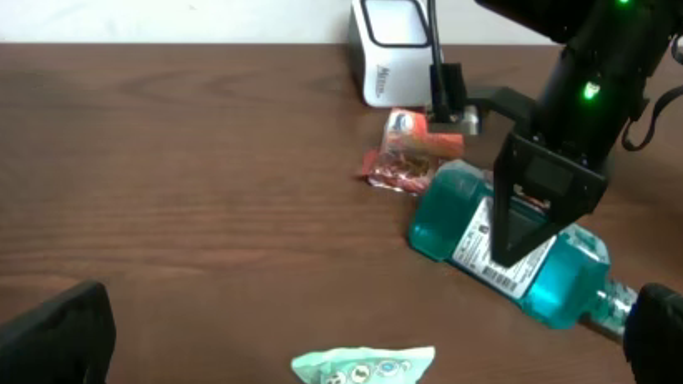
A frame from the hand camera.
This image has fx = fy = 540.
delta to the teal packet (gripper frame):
left by 0.3 centimetres, then down by 19.0 centimetres, then forward by 13.8 centimetres
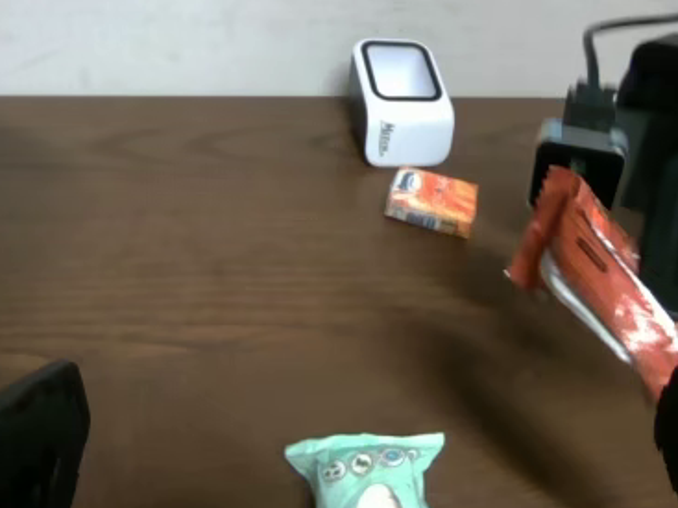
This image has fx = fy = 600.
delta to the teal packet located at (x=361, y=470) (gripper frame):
left by 0.3 centimetres, then down by 19.1 centimetres, then forward by 13.8 centimetres
